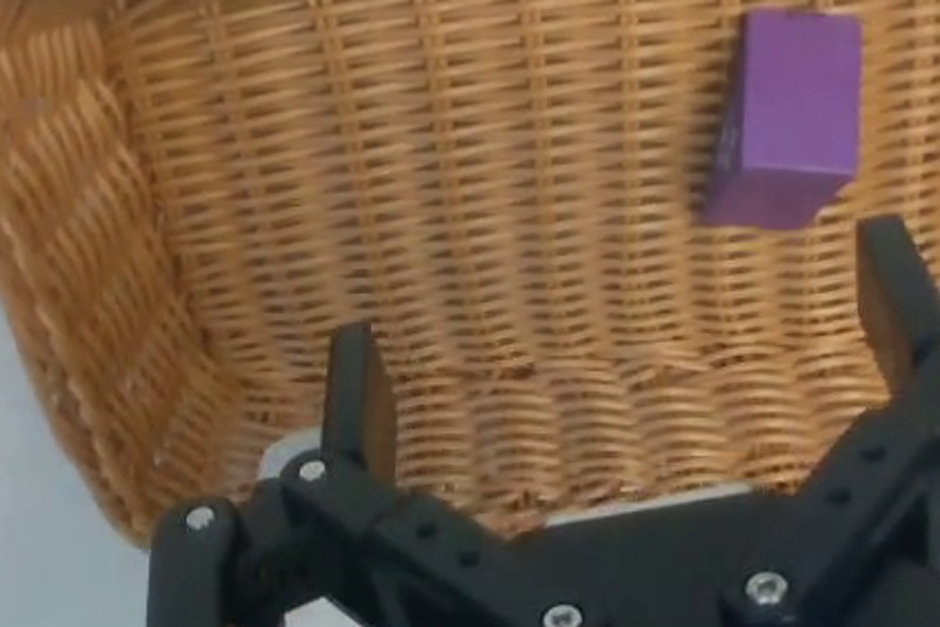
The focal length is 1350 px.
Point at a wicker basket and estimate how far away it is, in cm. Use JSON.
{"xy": [274, 276], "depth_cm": 40.0}
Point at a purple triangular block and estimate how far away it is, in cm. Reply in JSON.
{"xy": [785, 116], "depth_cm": 34.1}
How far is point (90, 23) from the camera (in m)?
0.36
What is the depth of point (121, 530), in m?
0.40
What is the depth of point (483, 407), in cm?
41.5
